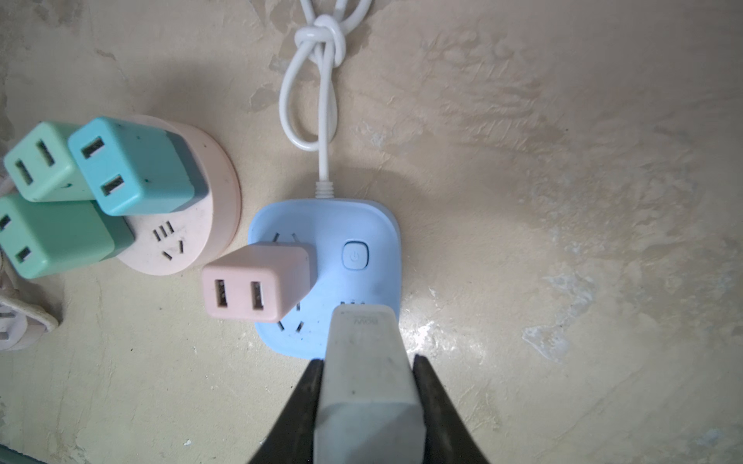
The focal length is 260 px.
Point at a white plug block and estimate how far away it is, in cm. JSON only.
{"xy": [364, 333], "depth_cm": 10.4}
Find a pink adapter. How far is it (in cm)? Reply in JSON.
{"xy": [258, 281], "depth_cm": 11.8}
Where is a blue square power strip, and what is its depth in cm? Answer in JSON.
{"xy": [362, 225], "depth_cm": 15.2}
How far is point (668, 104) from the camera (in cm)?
14.5
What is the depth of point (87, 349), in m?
0.24
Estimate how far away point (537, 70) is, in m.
0.15
